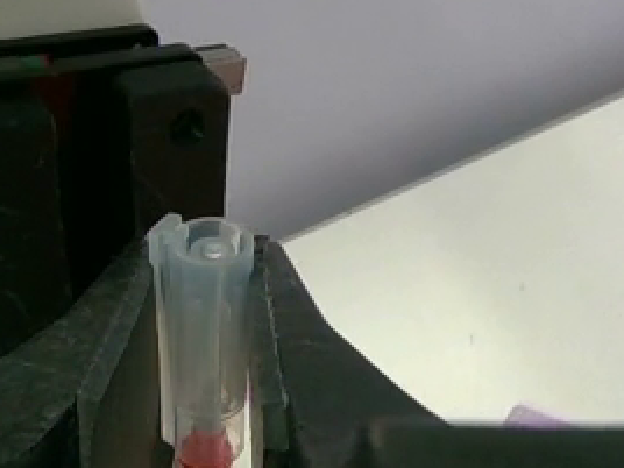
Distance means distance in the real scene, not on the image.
Length of the straight line joining the spot at (201, 252) and the spot at (73, 66)?
=> around 5.7 centimeters
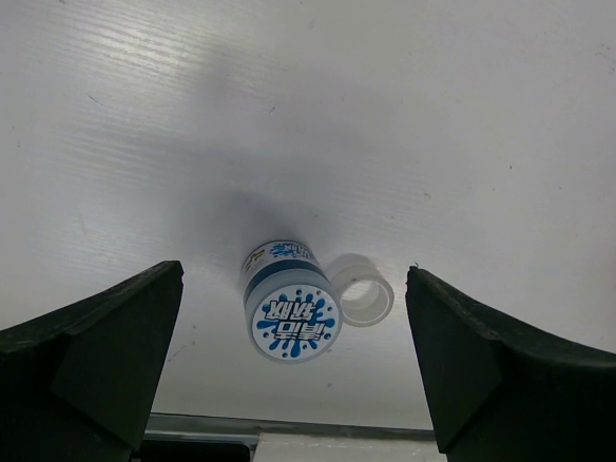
Length of the straight line joining the spot at (10, 382) and the spot at (152, 130)?
=> around 23.9 centimeters
